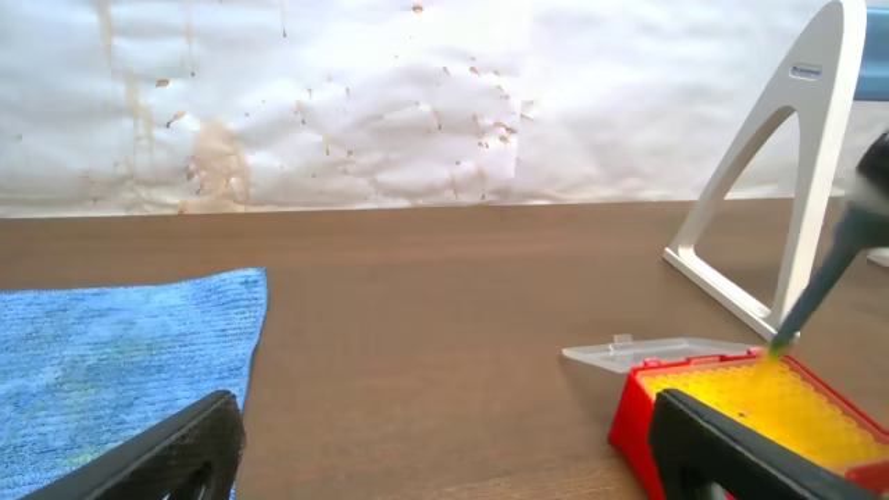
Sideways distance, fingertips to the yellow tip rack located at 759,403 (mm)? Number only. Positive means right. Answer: +184
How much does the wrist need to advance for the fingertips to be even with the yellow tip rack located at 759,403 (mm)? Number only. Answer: 139
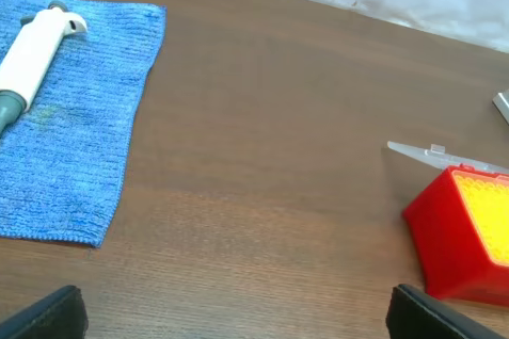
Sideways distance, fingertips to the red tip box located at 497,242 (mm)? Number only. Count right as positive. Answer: +169
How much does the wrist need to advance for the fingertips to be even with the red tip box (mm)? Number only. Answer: 124
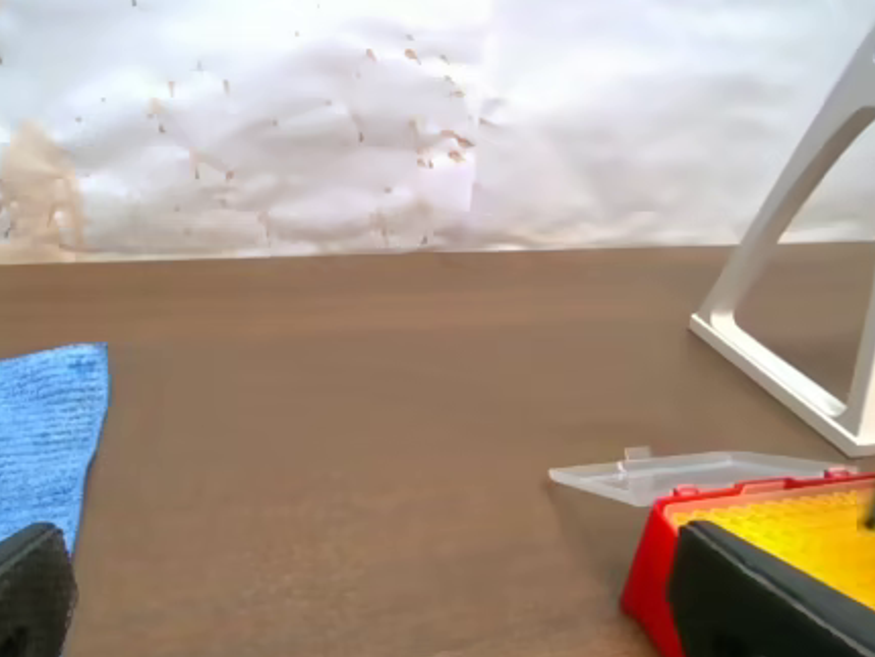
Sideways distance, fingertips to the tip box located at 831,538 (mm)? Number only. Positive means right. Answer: +186
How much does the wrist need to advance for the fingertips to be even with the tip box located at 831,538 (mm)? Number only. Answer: 141
